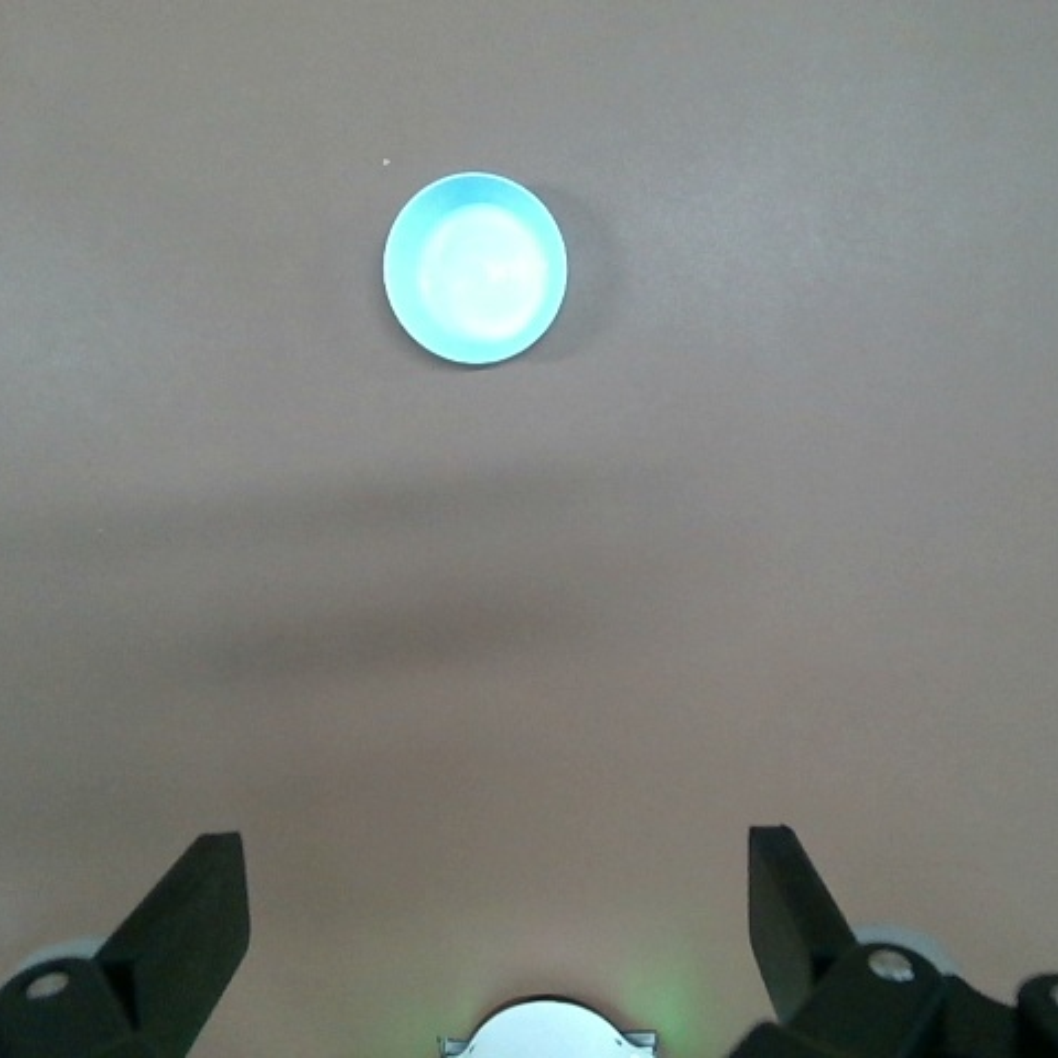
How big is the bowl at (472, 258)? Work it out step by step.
True size ≈ 12.5 cm
Opposite edges: (474, 173), (474, 364)
Apparent size = 364 - 173 = 191 px
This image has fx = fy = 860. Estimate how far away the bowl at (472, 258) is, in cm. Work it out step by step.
Distance = focal length · true size / apparent size = 860 · 12.5 / 191 = 56.3 cm
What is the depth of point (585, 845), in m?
0.687
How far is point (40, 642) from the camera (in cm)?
66.8
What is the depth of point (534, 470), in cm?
62.3
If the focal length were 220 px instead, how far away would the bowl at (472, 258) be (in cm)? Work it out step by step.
Distance = focal length · true size / apparent size = 220 · 12.5 / 191 = 14.4 cm
